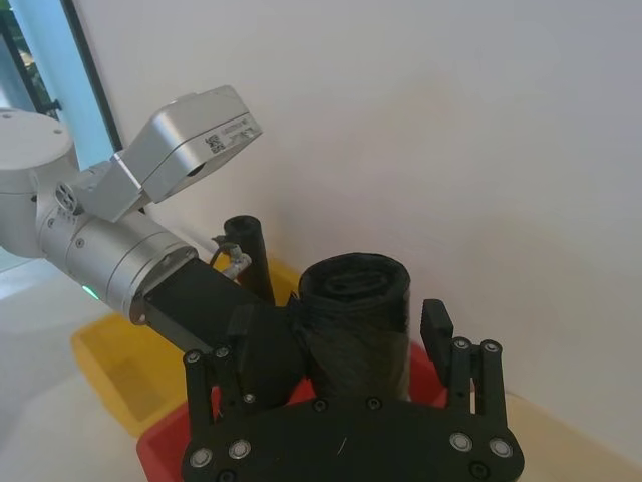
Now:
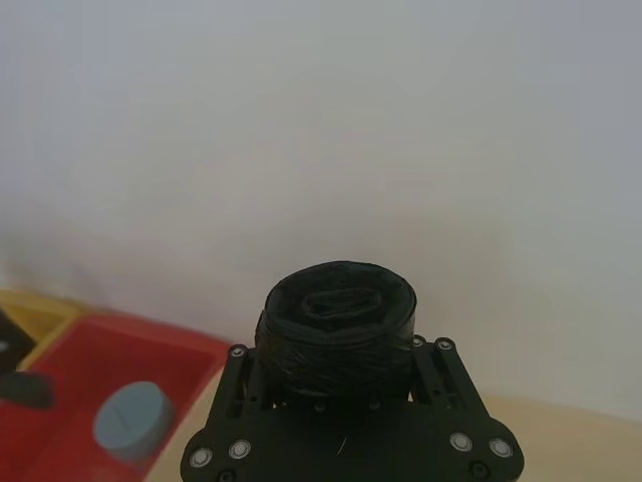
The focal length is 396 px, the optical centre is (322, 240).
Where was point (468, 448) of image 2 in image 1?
on the gripper
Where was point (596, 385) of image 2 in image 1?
out of view
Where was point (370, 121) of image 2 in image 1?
out of view
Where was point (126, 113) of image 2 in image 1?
[492, 175]
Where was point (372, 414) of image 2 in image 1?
on the gripper
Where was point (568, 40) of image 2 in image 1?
out of view
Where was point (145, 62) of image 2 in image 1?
[545, 148]
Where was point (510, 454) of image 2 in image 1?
on the gripper
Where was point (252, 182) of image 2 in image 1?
[593, 265]
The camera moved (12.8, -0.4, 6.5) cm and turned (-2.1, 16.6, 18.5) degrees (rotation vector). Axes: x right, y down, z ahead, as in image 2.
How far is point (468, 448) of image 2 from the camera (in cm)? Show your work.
In image 1: it moves with the camera, so can't triangulate
Depth by eye ≈ 9.6 cm
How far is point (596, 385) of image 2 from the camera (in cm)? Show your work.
In image 1: out of view, so can't triangulate
Depth by eye ≈ 21.5 cm
